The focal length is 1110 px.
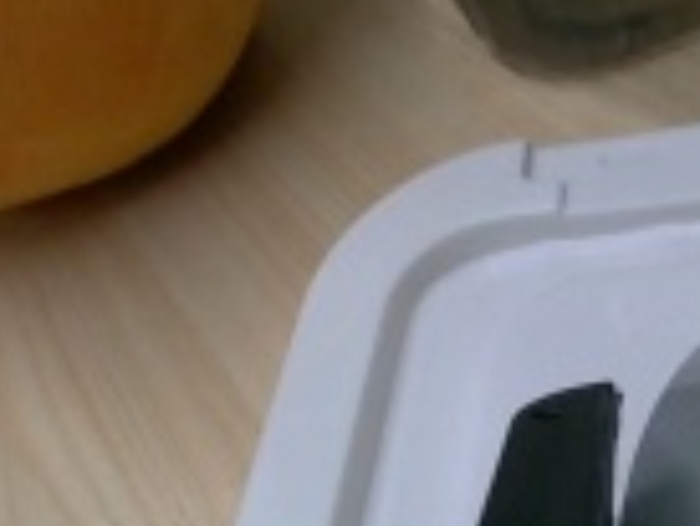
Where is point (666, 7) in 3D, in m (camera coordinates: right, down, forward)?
(0.064, -0.052, 0.225)

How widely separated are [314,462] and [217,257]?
6.5 cm

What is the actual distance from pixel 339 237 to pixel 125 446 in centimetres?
5.6

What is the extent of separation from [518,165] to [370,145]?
0.039 meters

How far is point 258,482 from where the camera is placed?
0.184m

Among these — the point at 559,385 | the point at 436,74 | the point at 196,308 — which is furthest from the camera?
the point at 436,74

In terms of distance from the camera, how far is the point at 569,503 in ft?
0.258

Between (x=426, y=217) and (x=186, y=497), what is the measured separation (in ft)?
0.217

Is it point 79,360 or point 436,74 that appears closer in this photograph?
point 79,360

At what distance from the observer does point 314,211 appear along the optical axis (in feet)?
0.766

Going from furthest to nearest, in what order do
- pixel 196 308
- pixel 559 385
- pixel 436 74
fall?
pixel 436 74 → pixel 196 308 → pixel 559 385

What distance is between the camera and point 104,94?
22.9cm

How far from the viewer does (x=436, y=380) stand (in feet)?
0.621

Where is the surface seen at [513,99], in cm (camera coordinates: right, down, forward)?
(3.5, -3.4, 23.7)

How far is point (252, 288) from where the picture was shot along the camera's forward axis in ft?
0.734

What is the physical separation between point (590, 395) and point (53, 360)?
0.149 meters

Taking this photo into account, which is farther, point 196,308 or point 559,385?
point 196,308

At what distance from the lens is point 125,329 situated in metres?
0.228

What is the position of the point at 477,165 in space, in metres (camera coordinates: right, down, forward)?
(0.025, -0.019, 0.219)

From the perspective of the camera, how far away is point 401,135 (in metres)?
0.242

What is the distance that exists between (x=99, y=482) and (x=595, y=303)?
0.293ft

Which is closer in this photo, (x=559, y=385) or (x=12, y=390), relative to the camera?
(x=559, y=385)

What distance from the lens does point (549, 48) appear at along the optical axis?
0.230m
